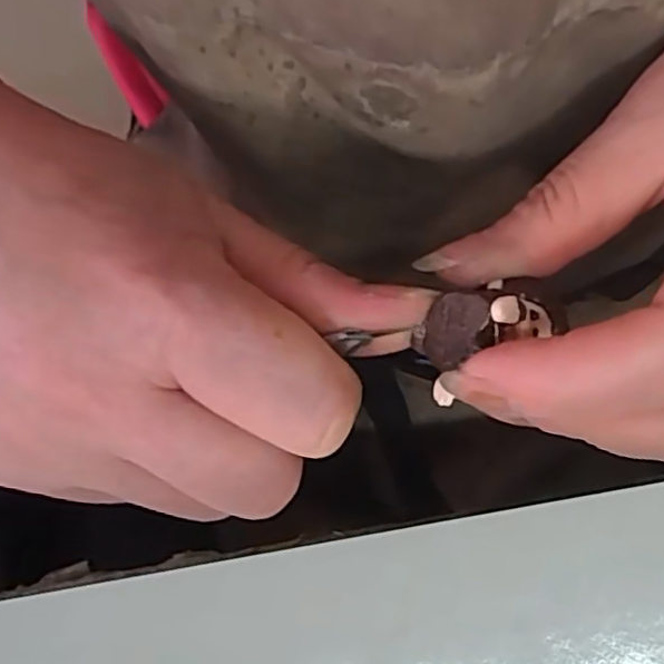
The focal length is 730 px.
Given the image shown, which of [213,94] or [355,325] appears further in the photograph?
[213,94]

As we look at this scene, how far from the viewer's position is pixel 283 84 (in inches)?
7.87

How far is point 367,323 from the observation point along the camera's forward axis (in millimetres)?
160

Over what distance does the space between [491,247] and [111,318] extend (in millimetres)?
80

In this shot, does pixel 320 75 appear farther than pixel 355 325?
Yes

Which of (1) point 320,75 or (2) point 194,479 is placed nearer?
(2) point 194,479

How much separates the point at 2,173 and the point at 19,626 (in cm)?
14.0

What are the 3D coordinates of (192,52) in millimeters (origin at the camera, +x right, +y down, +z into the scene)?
(-29, -62, 190)

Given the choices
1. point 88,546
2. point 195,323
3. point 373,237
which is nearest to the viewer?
point 195,323

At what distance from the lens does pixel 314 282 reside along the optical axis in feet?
0.541

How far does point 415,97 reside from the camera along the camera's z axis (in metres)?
0.183

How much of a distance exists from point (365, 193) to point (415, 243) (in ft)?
0.114

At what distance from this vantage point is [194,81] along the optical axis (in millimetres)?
196

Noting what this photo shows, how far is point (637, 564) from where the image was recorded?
21.0cm

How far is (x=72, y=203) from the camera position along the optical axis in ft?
0.530

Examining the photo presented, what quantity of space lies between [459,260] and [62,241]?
8.0 cm

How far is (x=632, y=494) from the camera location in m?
0.218

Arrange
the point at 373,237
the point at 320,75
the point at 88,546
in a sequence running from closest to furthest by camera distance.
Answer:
the point at 320,75
the point at 373,237
the point at 88,546

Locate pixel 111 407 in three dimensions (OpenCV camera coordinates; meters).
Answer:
(-0.042, 0.016, 0.154)

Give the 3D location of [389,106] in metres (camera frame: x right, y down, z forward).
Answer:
(0.016, -0.053, 0.190)

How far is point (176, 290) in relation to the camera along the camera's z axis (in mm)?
152

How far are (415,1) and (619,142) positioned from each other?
2.02 inches

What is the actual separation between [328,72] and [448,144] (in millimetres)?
34
